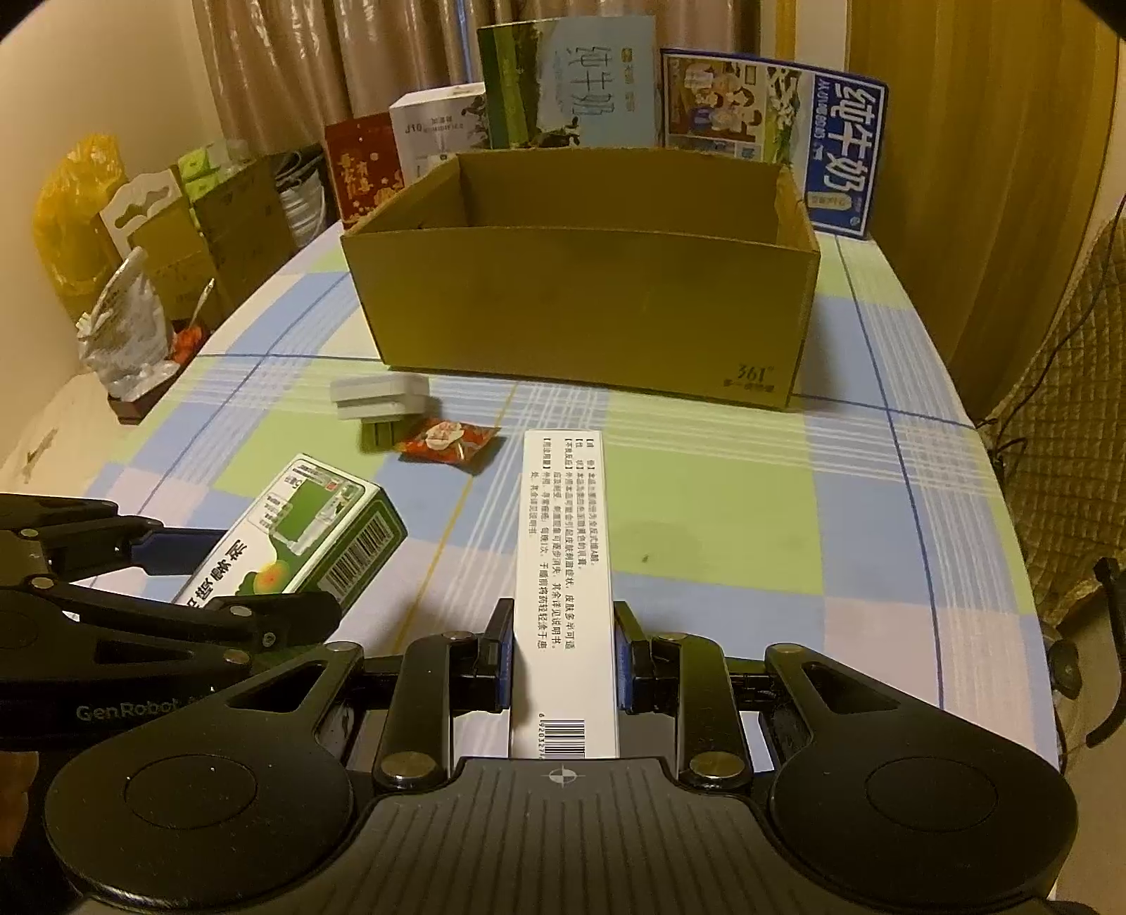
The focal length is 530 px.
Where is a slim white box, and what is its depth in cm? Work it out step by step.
Position in the image: (563, 563)
Edges: (514, 594), (612, 594)
Size in pixels = 612 - 514 = 98 px
Physical size ≈ 2.4 cm
Depth = focal length * physical size / size in pixels = 530 * 2.4 / 98 = 13.0 cm
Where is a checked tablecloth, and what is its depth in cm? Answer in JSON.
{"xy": [704, 507], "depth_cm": 30.9}
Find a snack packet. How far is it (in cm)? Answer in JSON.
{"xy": [447, 443], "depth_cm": 34.0}
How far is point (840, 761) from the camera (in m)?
0.054
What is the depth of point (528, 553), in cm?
13.3
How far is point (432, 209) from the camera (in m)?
0.433
